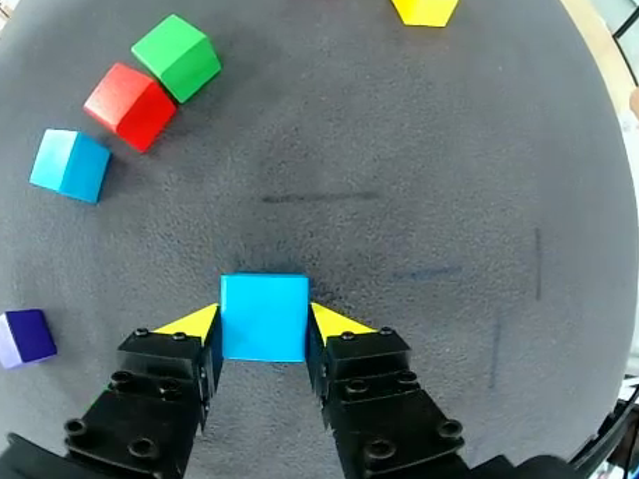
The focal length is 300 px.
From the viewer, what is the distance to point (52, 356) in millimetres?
112

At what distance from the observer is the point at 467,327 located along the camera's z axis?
131 millimetres

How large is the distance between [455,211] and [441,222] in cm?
1.0

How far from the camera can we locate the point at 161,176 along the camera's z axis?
126 mm

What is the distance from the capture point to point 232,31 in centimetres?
13.4

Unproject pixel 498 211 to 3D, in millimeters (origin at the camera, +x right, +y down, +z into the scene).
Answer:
(96, -11, 136)

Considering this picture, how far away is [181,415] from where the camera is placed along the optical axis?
0.06 m

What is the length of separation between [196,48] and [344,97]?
0.249 ft

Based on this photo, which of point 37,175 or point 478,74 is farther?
point 478,74

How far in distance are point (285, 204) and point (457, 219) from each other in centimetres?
8.3

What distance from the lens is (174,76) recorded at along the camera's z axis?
10.8 centimetres

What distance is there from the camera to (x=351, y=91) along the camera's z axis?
0.14 meters

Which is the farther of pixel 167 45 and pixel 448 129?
pixel 448 129

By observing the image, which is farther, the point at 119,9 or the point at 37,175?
the point at 119,9

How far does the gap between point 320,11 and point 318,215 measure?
0.408 ft

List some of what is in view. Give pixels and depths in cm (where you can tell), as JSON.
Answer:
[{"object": "blue cube", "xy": [264, 317], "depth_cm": 9.3}, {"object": "purple cube", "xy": [20, 337]}]

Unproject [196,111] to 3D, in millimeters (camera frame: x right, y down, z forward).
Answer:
(-61, -64, 129)

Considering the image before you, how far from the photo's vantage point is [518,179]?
0.14 m
